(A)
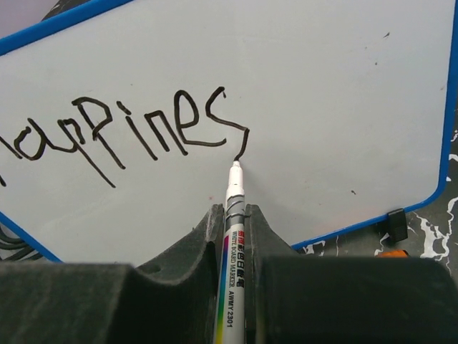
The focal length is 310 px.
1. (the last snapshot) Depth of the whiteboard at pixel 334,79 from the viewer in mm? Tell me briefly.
The depth of the whiteboard at pixel 334,79 is 161mm.
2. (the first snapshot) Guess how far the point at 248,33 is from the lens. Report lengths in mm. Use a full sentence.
Along the camera's viewing axis, the point at 248,33 is 146mm out.
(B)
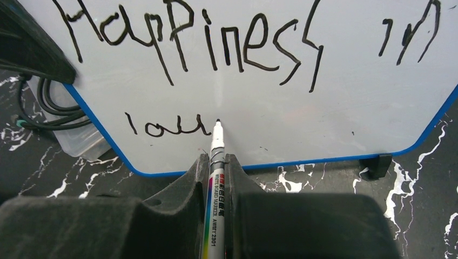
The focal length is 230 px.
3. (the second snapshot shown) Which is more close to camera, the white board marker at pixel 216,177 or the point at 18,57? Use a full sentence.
Measured from the camera, the closer of the white board marker at pixel 216,177 and the point at 18,57 is the white board marker at pixel 216,177.
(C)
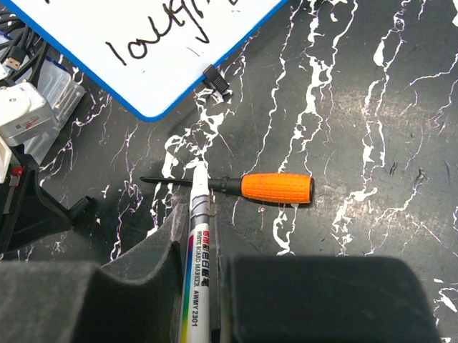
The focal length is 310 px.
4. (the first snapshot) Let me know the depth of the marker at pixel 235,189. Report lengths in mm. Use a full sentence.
The camera is separated from the marker at pixel 235,189 by 159mm.
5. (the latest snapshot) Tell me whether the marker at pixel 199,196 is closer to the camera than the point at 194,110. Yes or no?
Yes
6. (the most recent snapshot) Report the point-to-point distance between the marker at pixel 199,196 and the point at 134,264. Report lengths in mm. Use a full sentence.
The 3D distance between the marker at pixel 199,196 and the point at 134,264 comes to 83mm.
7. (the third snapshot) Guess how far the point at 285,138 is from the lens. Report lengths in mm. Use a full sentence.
The image puts the point at 285,138 at a depth of 310mm.
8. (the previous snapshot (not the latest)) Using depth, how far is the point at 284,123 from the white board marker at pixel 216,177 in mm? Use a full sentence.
A straight line from the point at 284,123 to the white board marker at pixel 216,177 would be 101mm long.
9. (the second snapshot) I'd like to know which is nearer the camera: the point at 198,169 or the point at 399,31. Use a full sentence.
Comparing the point at 198,169 and the point at 399,31, the smaller distance from the camera belongs to the point at 198,169.
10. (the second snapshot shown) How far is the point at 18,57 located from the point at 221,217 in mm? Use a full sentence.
The actual distance between the point at 18,57 and the point at 221,217 is close to 158mm.
